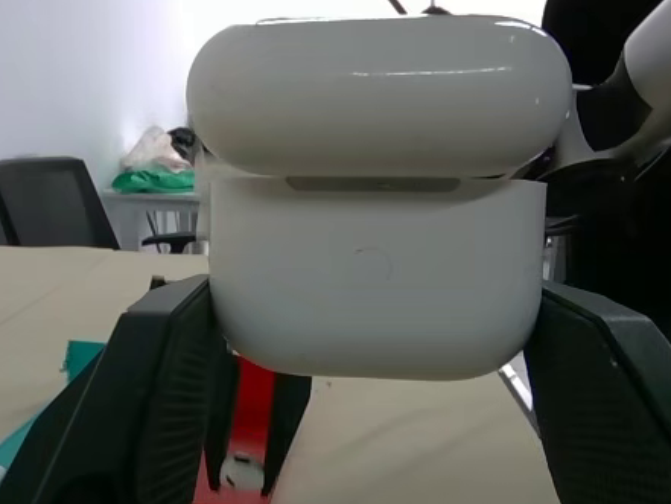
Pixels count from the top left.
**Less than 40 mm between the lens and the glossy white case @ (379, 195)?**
No.

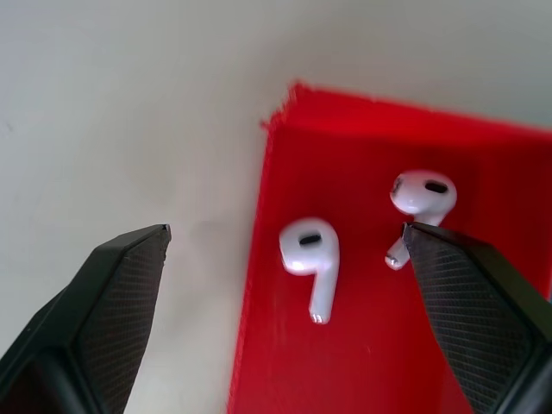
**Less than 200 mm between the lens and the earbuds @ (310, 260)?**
Yes.

